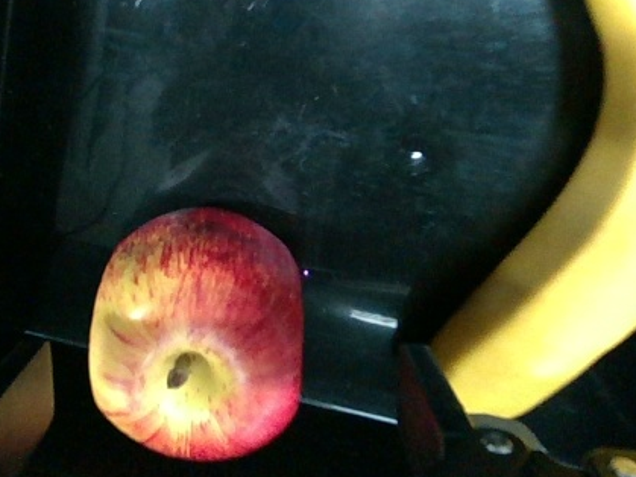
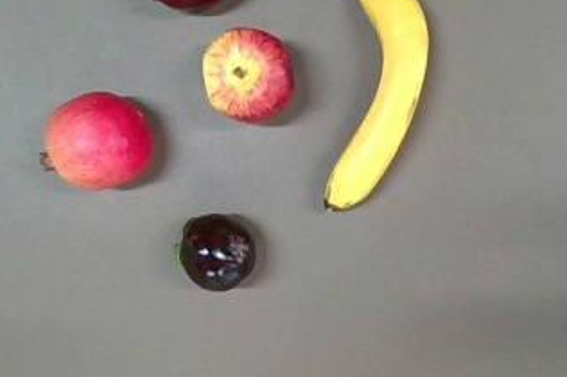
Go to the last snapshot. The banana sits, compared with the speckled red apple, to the right in the photo.
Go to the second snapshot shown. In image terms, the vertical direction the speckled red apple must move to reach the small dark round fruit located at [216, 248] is down.
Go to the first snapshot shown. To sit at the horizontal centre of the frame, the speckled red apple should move right.
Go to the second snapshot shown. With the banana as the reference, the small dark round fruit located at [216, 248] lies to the left in the picture.
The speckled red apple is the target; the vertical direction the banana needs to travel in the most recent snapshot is down.
